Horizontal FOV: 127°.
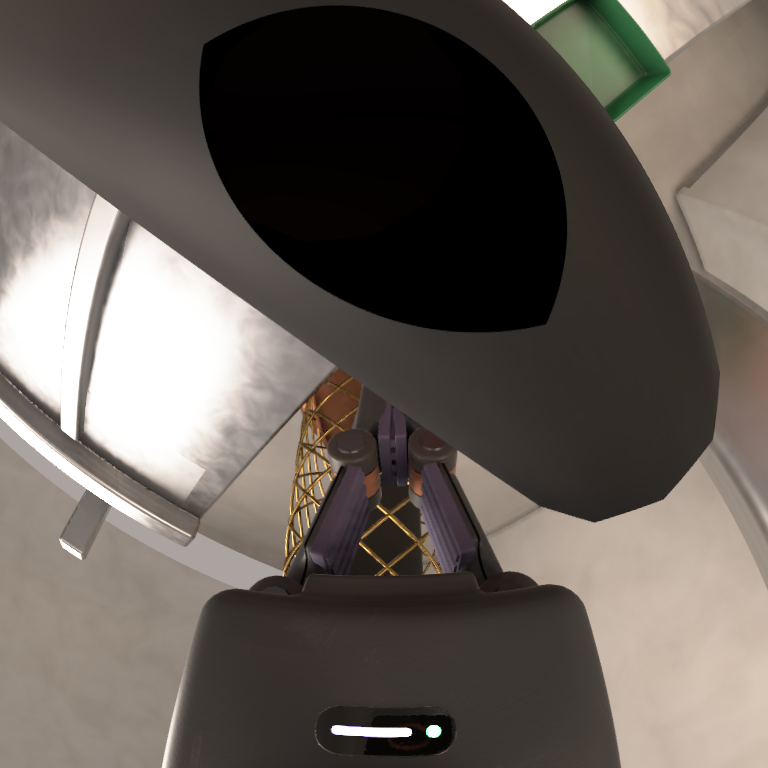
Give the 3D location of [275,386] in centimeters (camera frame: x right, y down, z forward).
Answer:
(-16.1, 0.4, 49.7)

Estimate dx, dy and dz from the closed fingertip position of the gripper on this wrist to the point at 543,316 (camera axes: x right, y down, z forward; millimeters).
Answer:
(24, -21, -81)

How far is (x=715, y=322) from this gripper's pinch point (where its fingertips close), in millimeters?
348

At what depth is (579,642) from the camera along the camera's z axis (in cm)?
3.7

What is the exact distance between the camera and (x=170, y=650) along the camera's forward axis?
2060 millimetres

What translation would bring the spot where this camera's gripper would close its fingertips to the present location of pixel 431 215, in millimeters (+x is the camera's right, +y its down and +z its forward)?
(3, -34, -90)

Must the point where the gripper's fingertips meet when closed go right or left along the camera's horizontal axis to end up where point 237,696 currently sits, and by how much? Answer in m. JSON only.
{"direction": "left", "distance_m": 0.026}

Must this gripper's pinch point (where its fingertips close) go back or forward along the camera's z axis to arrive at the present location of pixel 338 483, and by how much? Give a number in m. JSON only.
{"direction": "back", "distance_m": 0.046}

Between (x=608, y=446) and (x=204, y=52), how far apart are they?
0.232 ft

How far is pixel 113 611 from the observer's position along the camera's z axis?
1928 mm

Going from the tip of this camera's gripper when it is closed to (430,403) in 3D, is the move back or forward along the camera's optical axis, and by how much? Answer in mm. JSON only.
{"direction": "back", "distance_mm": 110}

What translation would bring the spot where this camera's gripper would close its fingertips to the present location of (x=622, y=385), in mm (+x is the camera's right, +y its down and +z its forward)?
(13, -9, -116)

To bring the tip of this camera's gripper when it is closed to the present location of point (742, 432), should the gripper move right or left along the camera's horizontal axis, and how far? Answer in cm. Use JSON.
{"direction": "right", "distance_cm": 28.5}

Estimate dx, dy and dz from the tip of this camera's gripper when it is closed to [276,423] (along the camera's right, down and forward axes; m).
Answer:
(-0.178, 0.055, 0.406)

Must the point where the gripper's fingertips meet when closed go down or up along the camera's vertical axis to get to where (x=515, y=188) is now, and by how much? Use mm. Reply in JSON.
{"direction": "up", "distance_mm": 37}

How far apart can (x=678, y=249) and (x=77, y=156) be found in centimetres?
4.9

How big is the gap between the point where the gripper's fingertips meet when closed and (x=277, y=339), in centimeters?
35.4

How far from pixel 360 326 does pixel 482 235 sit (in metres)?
0.037

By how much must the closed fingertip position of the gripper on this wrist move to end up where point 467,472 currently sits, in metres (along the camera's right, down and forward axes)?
(0.417, 0.436, 1.537)

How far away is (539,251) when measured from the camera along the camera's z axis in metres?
0.047
